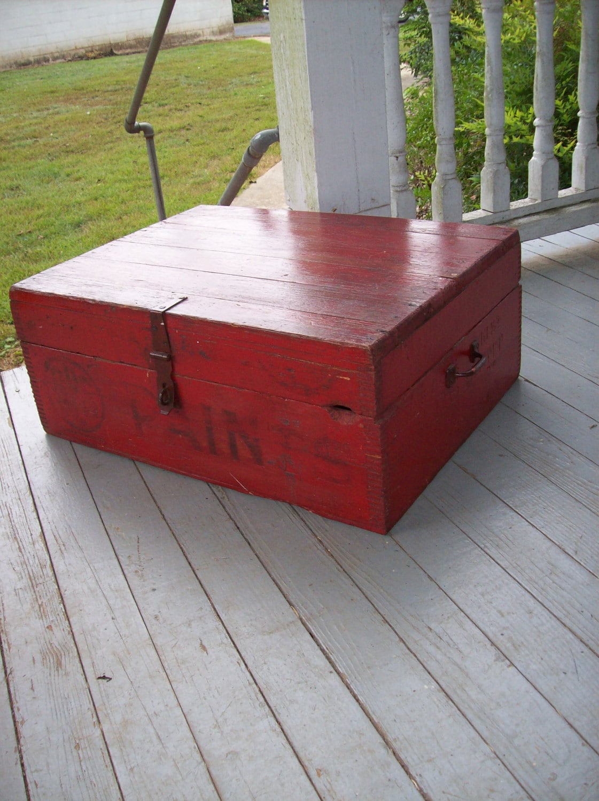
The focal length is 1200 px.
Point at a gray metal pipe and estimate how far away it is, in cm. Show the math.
Position in the image: (248, 163)
Edge pixels: (220, 205), (277, 126)
Size in the image = sqrt((277 - 220)^2 + (205 - 126)^2) = 97 px
Real size ≈ 23.9 cm
Depth = focal length * real size / size in the image = 1200 * 23.9 / 97 = 295.7 cm
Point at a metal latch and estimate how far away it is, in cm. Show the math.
Position in the image: (163, 355)
Edge pixels: (161, 304), (164, 413)
Size in the image = sqrt((164 - 161)^2 + (413 - 304)^2) = 109 px
Real size ≈ 19.6 cm
Depth = focal length * real size / size in the image = 1200 * 19.6 / 109 = 215.8 cm
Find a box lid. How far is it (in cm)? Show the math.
Position in the image: (264, 298)
Edge pixels: (15, 310), (516, 278)
Size in the image = sqrt((516 - 15)^2 + (310 - 278)^2) = 502 px
Real size ≈ 91.9 cm
Depth = focal length * real size / size in the image = 1200 * 91.9 / 502 = 219.7 cm
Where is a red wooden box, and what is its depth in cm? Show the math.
Position in the image: (280, 350)
Edge pixels: (23, 350), (516, 354)
Size in the image = sqrt((516 - 23)^2 + (354 - 350)^2) = 493 px
Real size ≈ 89.4 cm
Depth = focal length * real size / size in the image = 1200 * 89.4 / 493 = 217.6 cm
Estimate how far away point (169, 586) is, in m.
2.014
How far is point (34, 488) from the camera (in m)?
2.290
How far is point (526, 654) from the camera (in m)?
1.827
